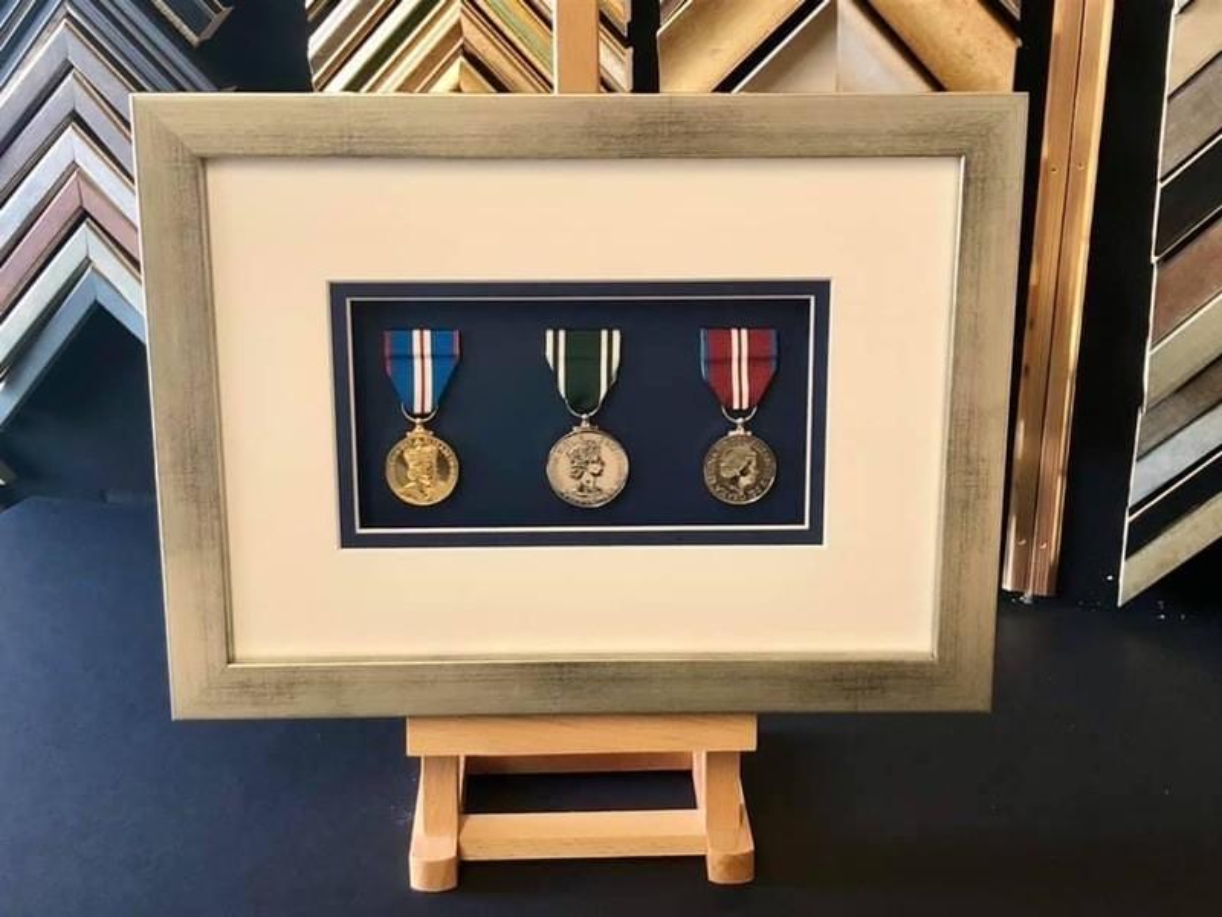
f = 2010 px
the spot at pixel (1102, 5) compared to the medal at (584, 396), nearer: The medal at (584, 396)
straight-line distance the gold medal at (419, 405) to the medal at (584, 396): 2.7 in
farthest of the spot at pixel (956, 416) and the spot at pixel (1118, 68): The spot at pixel (1118, 68)
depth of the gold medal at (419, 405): 33.3 in
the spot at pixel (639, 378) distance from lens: 33.5 in
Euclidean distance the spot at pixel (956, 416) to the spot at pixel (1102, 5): 15.4 in
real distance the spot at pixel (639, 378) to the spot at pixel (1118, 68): 17.2 in
